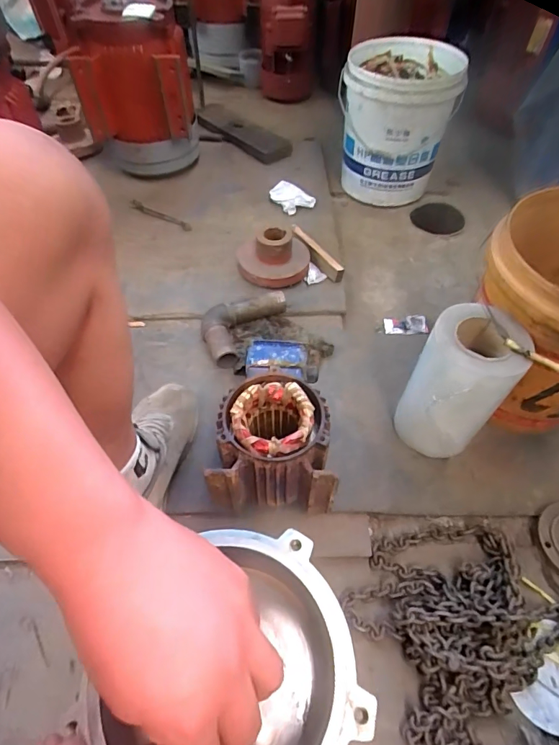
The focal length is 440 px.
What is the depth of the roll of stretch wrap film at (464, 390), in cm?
72.5
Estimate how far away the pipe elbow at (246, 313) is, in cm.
92.0
